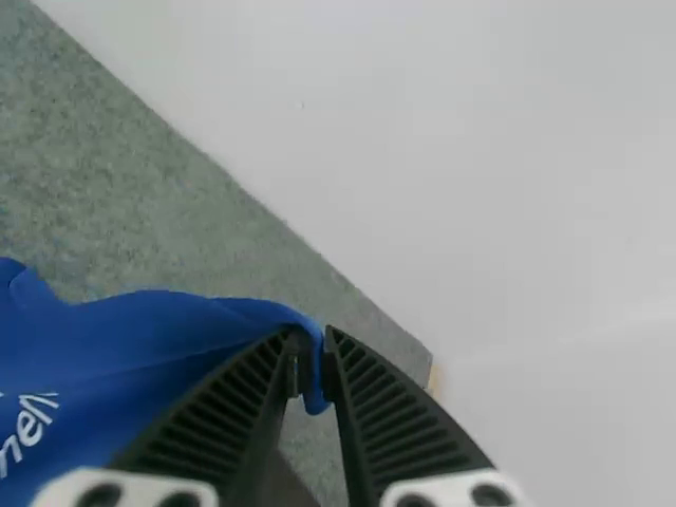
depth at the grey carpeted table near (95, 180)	397 millimeters
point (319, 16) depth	392 millimeters
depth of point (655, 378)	506 millimeters
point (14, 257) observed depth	329 millimeters
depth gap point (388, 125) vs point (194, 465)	357 millimeters
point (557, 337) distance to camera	576 millimeters
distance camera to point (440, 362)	683 millimeters
